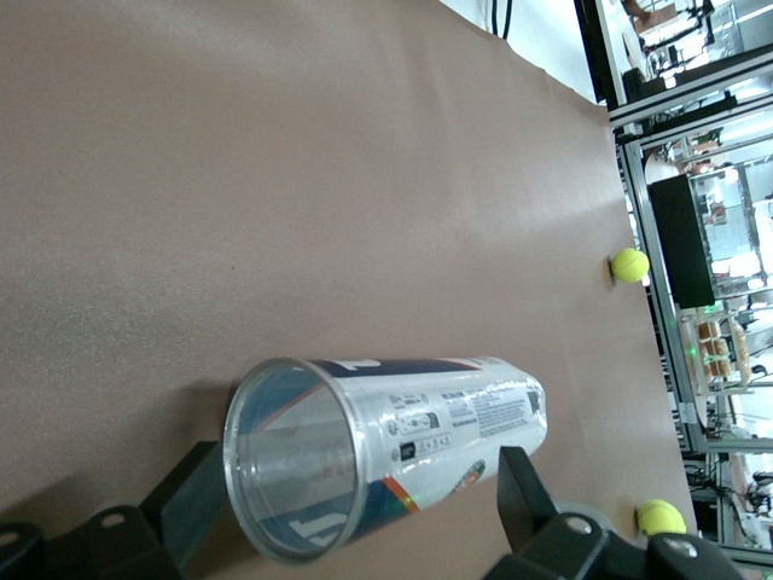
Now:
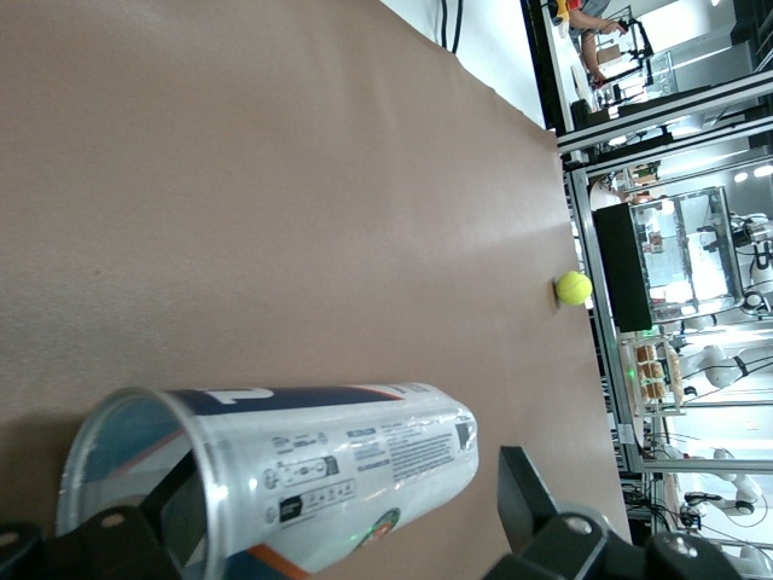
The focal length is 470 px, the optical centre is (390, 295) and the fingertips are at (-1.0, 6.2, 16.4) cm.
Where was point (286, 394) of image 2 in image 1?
[390, 364]
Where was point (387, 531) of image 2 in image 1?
[474, 480]
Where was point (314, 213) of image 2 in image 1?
[390, 206]
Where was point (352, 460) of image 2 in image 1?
[448, 417]
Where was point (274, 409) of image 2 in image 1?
[387, 374]
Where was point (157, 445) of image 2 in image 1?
[286, 406]
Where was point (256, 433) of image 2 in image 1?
[377, 392]
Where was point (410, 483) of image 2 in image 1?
[493, 440]
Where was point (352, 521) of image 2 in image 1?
[450, 467]
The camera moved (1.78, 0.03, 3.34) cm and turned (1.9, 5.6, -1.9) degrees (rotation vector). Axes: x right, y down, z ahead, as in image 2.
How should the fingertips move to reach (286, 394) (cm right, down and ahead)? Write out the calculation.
In image 1: (390, 364)
Lens distortion: small
With the camera's turn undone = (390, 364) rotated by (-1.9, -5.6, 1.9) degrees = (341, 380)
Parallax in x = 341 - 286 = 55 px
Pixels from centre = 341 - 390 = -49 px
Depth = (focal length * move right - pixels from centre * move ahead) / parallax = (470 * 1.78 - (-49) * 3.34) / 55 = (836.6 - (-163.66)) / 55 = 1000.26 / 55 = 18.2 cm
Right of the camera = (x - centre x) * depth / focal length = (286 - 390) * 18.2 / 470 = -4.0 cm
Down from the camera = (y - centre y) * depth / focal length = (394 - 295) * 18.2 / 470 = 3.8 cm
Offset = (right, down, depth) - fingertips = (-4.0, 3.8, 18.2) - (-1.0, 6.2, 16.4) = (-3.0, -2.4, 1.8) cm
Between the fingers? no
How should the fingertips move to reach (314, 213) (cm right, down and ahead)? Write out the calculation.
In image 1: (390, 206)
Lens distortion: small
With the camera's turn undone = (390, 206) rotated by (-1.9, -5.6, 1.9) degrees = (347, 221)
Parallax in x = 347 - 314 = 33 px
Pixels from centre = 347 - 390 = -43 px
Depth = (focal length * move right - pixels from centre * move ahead) / parallax = (470 * 1.78 - (-43) * 3.34) / 33 = (836.6 - (-143.62)) / 33 = 980.22 / 33 = 29.7 cm
Right of the camera = (x - centre x) * depth / focal length = (314 - 390) * 29.7 / 470 = -4.8 cm
Down from the camera = (y - centre y) * depth / focal length = (213 - 295) * 29.7 / 470 = -5.2 cm
Offset = (right, down, depth) - fingertips = (-4.8, -5.2, 29.7) - (-1.0, 6.2, 16.4) = (-3.8, -11.4, 13.3) cm
Between the fingers? no
